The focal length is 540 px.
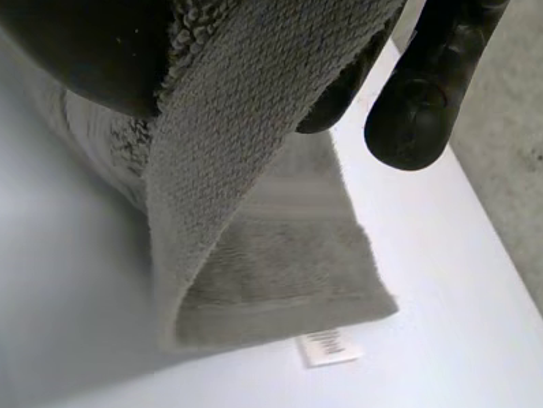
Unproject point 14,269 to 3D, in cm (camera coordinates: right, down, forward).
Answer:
(-10.7, 2.7, 21.8)

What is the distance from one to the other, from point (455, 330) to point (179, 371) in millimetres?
278

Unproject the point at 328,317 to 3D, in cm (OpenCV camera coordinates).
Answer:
(3.5, 7.1, 34.8)

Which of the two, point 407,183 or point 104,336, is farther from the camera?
point 407,183

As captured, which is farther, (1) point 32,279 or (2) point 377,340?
(2) point 377,340

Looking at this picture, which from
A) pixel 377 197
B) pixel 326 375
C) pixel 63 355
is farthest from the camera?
pixel 377 197

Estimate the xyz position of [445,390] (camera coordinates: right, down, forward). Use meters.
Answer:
(0.125, 0.135, 0.404)

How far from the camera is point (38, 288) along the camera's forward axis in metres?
0.22

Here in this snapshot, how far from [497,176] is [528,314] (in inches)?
5.88

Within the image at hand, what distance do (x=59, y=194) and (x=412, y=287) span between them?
294 mm

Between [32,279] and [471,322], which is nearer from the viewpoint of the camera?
[32,279]

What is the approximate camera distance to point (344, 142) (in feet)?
1.56

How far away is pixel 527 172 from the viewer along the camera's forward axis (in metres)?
0.59

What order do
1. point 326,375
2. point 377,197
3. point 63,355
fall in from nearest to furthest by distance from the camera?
1. point 63,355
2. point 326,375
3. point 377,197

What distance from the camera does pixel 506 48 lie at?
59.1cm

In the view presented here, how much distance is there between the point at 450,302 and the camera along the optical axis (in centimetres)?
47.5

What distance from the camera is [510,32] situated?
586mm

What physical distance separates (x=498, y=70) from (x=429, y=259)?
0.831 ft

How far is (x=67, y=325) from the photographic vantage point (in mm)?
224

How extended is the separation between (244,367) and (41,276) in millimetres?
118

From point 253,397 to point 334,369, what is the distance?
72 millimetres

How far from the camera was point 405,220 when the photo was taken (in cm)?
48.7

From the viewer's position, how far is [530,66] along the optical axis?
578 mm
